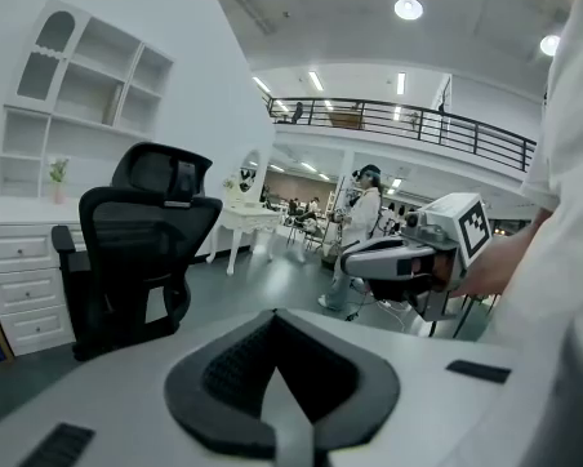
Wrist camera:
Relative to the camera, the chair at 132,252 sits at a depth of 0.51 meters.
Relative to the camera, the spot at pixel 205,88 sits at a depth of 1.43 meters.
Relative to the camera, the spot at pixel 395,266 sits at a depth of 0.22 meters.
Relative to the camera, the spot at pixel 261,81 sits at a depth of 6.18 meters.
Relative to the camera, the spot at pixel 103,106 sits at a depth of 0.79 meters.
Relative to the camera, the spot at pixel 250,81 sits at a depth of 2.01 meters.
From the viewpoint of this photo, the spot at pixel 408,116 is 3.73 meters away.
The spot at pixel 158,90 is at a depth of 1.04 meters.
